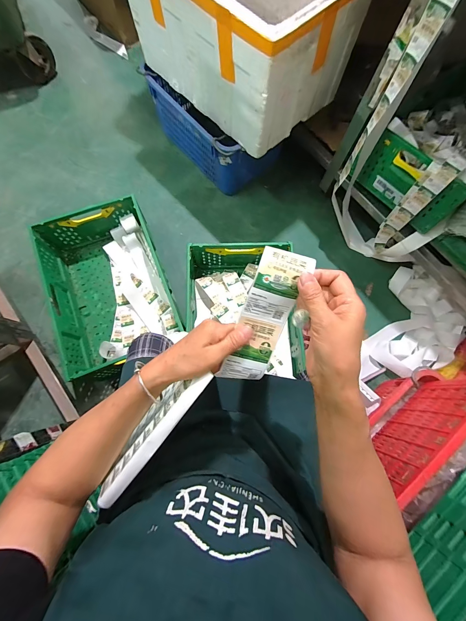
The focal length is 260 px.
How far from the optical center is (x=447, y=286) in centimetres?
104.6

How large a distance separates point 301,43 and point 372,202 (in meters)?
0.61

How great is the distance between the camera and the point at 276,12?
92.7 centimetres

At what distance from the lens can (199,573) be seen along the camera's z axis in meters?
0.23

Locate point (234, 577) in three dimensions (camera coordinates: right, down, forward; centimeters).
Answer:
(0.1, 23.7, 22.7)

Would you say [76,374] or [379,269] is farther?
[379,269]

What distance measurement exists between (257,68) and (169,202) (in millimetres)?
659

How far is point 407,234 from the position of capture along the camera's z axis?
100.1cm

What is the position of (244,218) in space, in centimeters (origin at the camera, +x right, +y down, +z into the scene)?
(5.6, -44.1, 122.9)

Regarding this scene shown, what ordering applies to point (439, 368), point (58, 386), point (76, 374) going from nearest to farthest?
point (76, 374) → point (58, 386) → point (439, 368)

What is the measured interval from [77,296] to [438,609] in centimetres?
126.9

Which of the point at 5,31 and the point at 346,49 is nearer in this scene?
the point at 346,49

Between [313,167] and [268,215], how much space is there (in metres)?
0.31

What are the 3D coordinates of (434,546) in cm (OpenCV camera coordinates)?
(33.4, 39.2, 42.5)

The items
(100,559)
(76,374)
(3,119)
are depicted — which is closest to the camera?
(100,559)

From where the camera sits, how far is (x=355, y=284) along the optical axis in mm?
1194

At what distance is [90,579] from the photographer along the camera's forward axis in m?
0.21

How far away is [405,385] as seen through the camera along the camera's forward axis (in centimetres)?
81.1

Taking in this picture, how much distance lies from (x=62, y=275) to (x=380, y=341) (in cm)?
134.6

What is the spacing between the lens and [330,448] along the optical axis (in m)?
0.29

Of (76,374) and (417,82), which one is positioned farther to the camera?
(417,82)

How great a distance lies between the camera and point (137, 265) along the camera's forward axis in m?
1.11

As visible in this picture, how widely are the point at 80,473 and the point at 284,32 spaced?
0.97 metres
